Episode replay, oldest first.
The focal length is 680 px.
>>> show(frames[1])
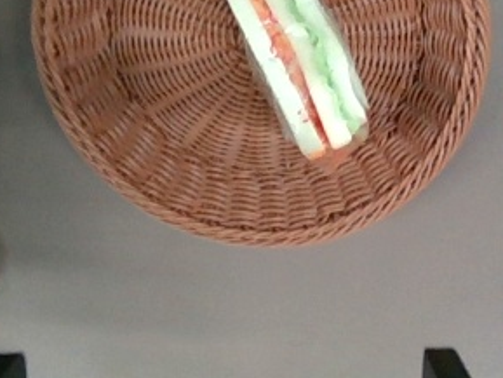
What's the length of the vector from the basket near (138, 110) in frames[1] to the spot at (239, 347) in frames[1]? Somewhere around 24.3cm.
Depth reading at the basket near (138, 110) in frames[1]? Looks like 50.4cm.
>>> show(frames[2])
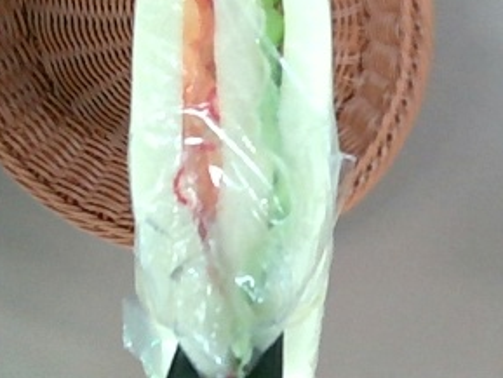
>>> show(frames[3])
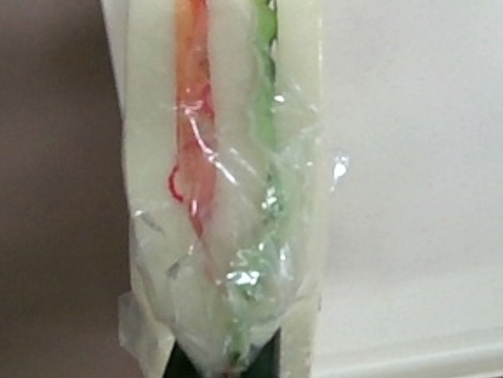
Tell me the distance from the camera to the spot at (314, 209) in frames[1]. The depth is 49.8cm.
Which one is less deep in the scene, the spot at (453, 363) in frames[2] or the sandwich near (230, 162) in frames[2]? The sandwich near (230, 162) in frames[2], it seems.
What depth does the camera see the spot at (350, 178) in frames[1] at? Somewhere near 49.4cm.
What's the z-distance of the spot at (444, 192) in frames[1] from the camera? The depth is 52.5cm.
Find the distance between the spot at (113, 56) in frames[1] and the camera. Roughly 48.5cm from the viewpoint.
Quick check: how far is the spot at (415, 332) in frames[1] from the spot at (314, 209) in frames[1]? They're about 17.8cm apart.
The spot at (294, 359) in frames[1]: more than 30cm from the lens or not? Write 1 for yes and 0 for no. 1
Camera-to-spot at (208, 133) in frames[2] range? 15.1cm.
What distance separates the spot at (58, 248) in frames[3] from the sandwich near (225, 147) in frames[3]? My estimate is 15.9cm.
